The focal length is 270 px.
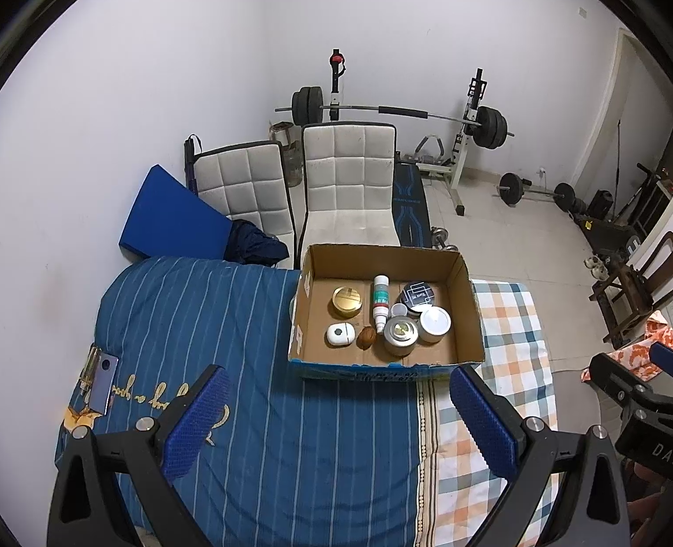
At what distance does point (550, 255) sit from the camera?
1.692 metres

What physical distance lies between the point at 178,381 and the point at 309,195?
970 mm

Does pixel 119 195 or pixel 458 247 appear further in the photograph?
pixel 458 247

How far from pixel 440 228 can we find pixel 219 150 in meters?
1.398

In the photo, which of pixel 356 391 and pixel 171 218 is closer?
pixel 356 391

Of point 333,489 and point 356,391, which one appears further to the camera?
point 356,391

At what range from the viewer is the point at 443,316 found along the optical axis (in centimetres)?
53.0

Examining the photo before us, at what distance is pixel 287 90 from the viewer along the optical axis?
1710mm

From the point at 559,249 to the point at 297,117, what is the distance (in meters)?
2.323

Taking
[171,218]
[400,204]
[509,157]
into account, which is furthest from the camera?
[509,157]

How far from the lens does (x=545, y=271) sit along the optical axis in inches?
62.93

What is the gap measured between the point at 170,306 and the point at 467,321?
2.243 feet

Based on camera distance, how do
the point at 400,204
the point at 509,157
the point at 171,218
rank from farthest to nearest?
the point at 509,157 → the point at 400,204 → the point at 171,218

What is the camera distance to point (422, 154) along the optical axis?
2081mm

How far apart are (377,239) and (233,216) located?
25.22 inches

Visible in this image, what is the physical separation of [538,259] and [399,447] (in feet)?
6.433

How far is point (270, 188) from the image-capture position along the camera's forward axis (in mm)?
1039

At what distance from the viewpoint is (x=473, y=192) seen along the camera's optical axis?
6.964 ft

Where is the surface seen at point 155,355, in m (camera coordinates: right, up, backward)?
(-0.425, -0.185, -0.508)

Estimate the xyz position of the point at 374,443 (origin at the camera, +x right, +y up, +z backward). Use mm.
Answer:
(70, -311, -423)

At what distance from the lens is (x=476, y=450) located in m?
0.393

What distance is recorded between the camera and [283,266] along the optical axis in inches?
42.78

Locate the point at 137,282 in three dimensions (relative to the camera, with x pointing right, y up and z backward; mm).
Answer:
(-535, -18, -584)
